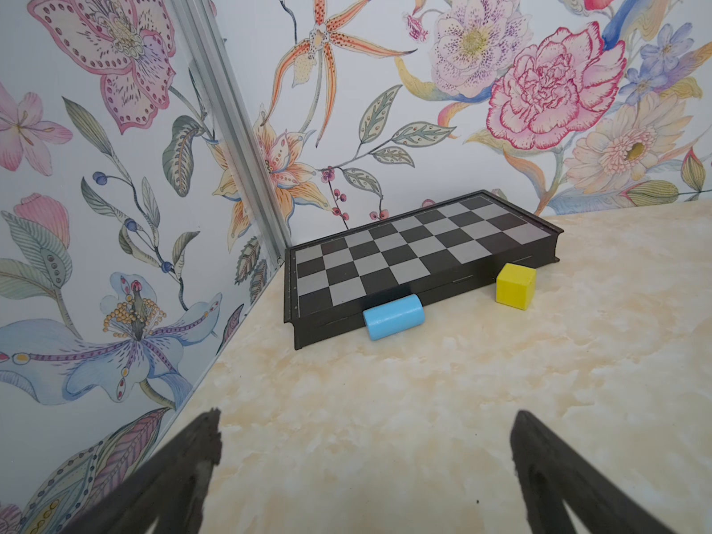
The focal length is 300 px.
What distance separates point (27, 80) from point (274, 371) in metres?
0.307

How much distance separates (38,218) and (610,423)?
454 millimetres

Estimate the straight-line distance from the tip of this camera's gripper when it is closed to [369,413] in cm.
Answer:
16.1

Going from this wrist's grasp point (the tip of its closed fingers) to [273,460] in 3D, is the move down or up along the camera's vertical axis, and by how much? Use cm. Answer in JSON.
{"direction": "down", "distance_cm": 8.9}

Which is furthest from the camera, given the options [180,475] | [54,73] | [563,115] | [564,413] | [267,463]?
[563,115]

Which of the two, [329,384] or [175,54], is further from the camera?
[175,54]

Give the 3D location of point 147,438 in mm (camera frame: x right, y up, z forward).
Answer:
(-219, -169, 326)

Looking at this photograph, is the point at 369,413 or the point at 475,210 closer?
the point at 369,413

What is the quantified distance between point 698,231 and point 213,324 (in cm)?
61.1

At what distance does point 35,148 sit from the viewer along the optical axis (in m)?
0.252

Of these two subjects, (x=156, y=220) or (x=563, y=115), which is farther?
(x=563, y=115)

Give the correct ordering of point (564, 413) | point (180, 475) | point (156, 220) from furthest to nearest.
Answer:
point (156, 220), point (564, 413), point (180, 475)

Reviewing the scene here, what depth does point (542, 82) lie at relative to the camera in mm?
373

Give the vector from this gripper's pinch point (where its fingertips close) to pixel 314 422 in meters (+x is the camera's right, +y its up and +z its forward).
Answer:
(-0.037, -0.071, 0.153)

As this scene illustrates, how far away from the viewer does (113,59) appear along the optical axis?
0.313m

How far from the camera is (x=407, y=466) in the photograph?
8.14 inches

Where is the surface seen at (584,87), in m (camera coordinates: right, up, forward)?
(0.293, 0.215, 0.366)

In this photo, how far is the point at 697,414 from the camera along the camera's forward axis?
0.622 feet

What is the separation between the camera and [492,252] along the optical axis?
1.055 feet

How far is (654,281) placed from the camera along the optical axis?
0.286 meters

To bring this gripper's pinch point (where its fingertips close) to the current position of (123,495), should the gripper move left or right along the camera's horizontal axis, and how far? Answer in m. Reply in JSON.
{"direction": "left", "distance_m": 0.053}

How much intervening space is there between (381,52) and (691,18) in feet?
1.153

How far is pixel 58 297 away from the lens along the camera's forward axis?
26.2 centimetres

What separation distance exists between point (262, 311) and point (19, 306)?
0.208 m

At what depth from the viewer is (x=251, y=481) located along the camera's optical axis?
224mm

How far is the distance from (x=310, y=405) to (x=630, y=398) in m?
0.242

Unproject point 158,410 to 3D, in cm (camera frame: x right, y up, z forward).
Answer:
(-21.6, -14.7, 34.1)
